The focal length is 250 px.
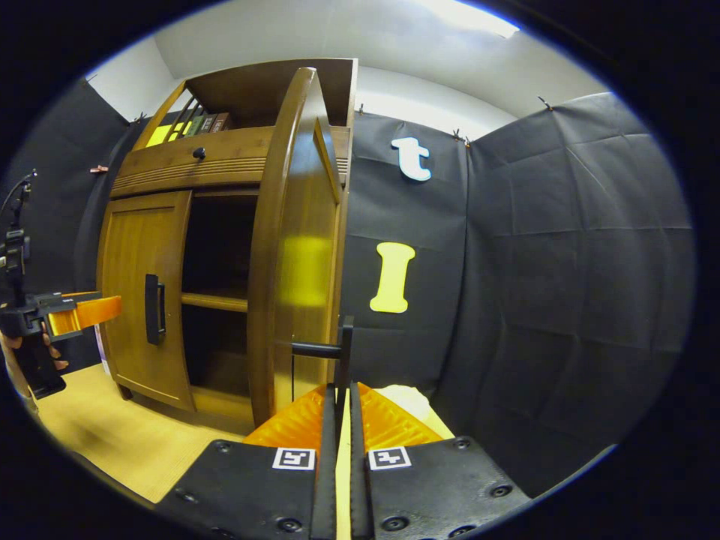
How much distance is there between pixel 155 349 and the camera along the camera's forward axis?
32.1 cm

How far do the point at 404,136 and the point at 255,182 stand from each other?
0.998 metres

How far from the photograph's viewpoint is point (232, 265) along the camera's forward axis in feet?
2.189

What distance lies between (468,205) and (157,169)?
1211 millimetres

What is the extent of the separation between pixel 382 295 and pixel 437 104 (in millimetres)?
1434

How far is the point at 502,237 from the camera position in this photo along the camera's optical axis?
2.790ft

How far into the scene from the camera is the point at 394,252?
1.003 metres

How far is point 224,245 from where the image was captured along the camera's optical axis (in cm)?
66.4

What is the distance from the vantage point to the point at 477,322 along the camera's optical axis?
0.934m

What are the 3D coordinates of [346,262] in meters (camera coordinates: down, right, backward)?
(-0.033, -0.056, -0.977)

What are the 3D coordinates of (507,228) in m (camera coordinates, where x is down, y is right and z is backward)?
(-0.191, 0.597, -0.826)

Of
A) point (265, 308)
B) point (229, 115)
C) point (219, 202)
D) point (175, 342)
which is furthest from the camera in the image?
point (229, 115)

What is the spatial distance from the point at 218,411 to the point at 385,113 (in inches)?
61.94

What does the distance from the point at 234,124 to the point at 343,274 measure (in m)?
0.836

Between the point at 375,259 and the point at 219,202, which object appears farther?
the point at 375,259

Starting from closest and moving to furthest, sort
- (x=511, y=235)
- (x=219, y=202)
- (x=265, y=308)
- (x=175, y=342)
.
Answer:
(x=265, y=308) < (x=175, y=342) < (x=219, y=202) < (x=511, y=235)

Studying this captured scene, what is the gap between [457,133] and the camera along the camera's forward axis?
3.583 feet

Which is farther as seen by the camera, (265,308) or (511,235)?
(511,235)

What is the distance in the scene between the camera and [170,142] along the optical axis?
13.05 inches

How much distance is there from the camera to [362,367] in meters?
1.011

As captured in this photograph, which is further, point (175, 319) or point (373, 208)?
point (373, 208)

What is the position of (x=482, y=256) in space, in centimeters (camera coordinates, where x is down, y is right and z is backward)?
(-7.1, 54.0, -95.6)

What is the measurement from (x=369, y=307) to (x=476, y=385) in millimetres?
633
